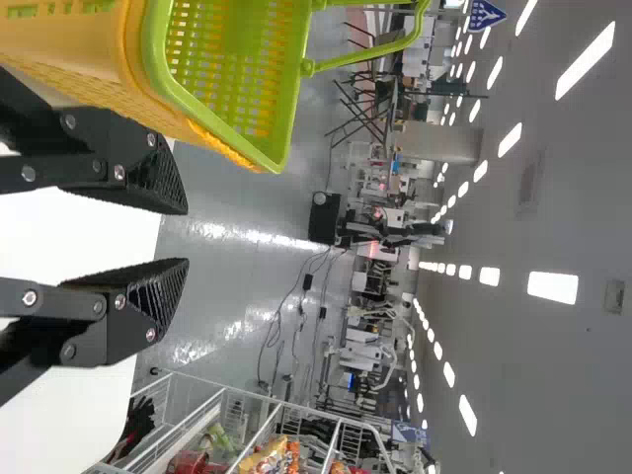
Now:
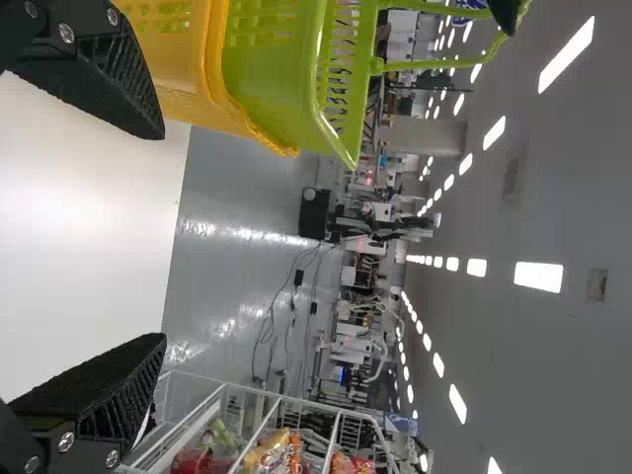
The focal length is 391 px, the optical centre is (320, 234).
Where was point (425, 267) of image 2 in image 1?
[437, 274]
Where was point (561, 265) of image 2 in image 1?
[576, 276]
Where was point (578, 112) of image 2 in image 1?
[596, 119]
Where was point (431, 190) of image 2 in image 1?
[445, 196]
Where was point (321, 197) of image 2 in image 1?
[331, 202]
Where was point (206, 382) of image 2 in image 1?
[208, 385]
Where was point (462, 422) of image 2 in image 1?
[472, 434]
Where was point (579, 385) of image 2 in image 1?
[593, 401]
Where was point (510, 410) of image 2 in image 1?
[521, 424]
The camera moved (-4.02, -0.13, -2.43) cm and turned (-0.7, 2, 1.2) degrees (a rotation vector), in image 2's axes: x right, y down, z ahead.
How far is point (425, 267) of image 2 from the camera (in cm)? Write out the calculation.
Same point in image 1: (437, 274)
Lens distortion: small
With the camera's turn undone = (437, 274) rotated by (0.7, -2, -1.2) degrees = (423, 267)
Shift in x = 423 - 425 = -2 px, too small to triangulate
Estimated depth ≈ 895.5 cm
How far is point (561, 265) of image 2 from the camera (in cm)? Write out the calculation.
Same point in image 1: (576, 276)
Lens distortion: small
With the camera's turn undone = (576, 276) rotated by (0.7, -2, -1.2) degrees = (557, 265)
Shift in x = 557 - 561 = -4 px, too small to triangulate
Estimated depth ≈ 369.6 cm
